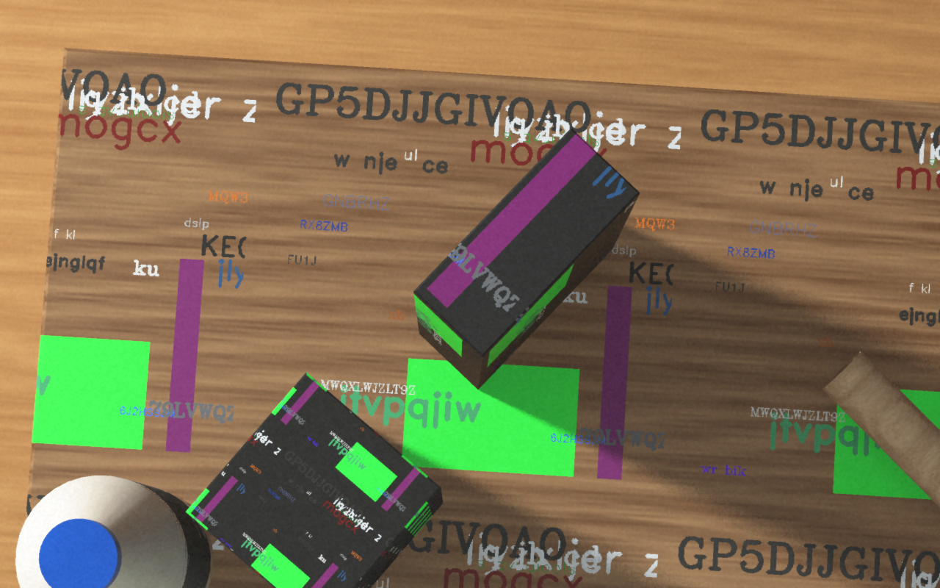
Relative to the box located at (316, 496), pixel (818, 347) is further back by 22cm.
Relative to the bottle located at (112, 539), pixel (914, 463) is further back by 18cm.
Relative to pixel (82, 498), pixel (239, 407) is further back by 16cm.
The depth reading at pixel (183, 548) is 103cm.
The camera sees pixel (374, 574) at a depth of 104cm.
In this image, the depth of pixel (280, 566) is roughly 95cm.
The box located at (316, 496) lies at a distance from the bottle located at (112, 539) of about 8cm.
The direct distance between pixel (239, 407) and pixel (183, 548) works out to 15cm.
